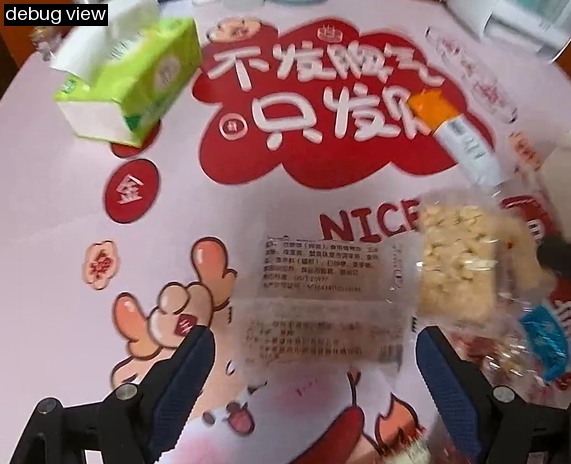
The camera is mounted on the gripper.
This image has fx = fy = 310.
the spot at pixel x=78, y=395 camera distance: 17.1 centimetres.
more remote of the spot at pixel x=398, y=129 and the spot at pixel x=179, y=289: The spot at pixel x=398, y=129.
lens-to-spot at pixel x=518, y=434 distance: 4.9 centimetres.
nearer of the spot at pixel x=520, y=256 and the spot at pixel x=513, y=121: The spot at pixel x=520, y=256.
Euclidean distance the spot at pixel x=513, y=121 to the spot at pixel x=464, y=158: 16.3 centimetres.
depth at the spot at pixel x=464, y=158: 26.1 centimetres.
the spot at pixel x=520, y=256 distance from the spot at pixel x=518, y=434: 20.3 centimetres.
